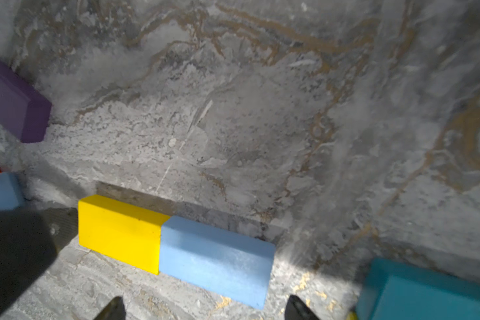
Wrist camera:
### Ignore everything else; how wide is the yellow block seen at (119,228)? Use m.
0.03 meters.

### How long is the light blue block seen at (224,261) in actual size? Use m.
0.06 meters.

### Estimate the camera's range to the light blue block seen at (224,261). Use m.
0.11 meters.

